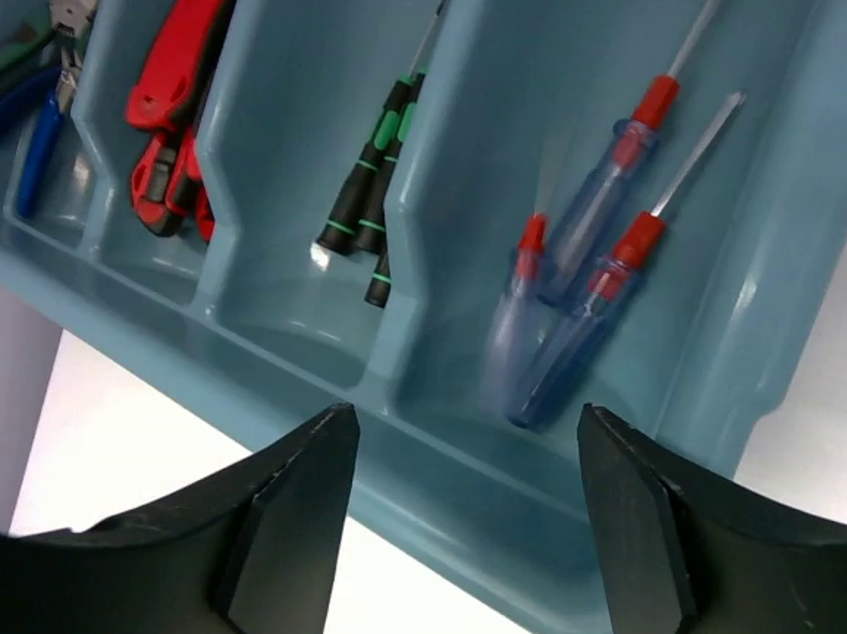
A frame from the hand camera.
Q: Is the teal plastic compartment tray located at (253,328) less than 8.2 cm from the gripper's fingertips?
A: no
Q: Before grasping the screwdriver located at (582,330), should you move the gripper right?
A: yes
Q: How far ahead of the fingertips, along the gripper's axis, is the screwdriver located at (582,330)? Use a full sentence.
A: Only counting the approach direction, the screwdriver located at (582,330) is forward of the fingertip plane by 7.6 cm.
